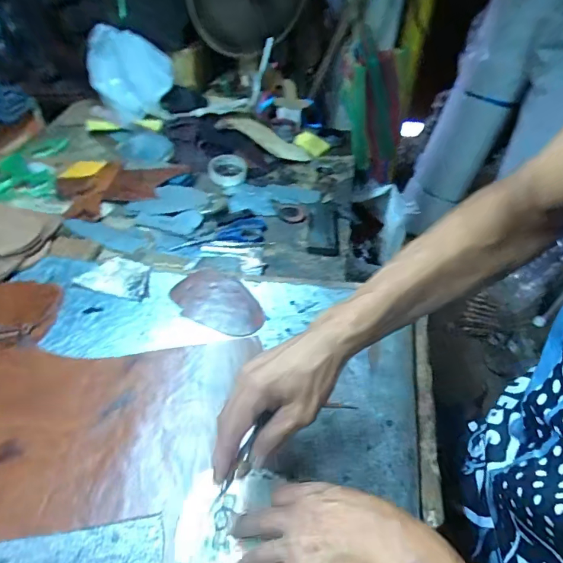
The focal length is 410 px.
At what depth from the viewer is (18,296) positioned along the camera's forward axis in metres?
0.60

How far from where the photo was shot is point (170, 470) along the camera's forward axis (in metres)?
0.42

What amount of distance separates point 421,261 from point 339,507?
0.22 m

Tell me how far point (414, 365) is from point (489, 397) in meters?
1.26

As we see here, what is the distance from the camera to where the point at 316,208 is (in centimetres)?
83.4

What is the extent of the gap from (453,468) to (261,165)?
3.753 ft

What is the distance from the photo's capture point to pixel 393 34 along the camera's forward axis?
1.09 meters

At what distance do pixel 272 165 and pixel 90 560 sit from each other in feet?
2.79

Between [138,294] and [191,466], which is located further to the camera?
[138,294]

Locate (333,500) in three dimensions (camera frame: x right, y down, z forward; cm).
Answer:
(3.8, 16.0, 30.1)

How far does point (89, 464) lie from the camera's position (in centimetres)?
41.8

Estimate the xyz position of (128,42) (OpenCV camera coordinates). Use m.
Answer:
(-0.389, -0.605, 1.050)

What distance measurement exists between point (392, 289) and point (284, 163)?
729mm

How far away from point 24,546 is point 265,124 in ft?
3.34

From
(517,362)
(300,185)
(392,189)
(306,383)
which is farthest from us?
(517,362)

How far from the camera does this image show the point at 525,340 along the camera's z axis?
1573 millimetres

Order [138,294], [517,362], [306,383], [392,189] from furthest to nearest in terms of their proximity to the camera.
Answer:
[517,362] > [392,189] > [138,294] > [306,383]

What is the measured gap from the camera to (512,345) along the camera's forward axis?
158.2cm

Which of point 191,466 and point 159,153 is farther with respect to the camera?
point 159,153

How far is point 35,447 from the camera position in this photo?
1.431 ft

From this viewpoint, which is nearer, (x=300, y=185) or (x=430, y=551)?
(x=430, y=551)

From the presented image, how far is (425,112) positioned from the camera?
2.52 meters

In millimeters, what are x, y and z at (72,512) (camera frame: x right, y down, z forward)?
(-195, 215, 385)
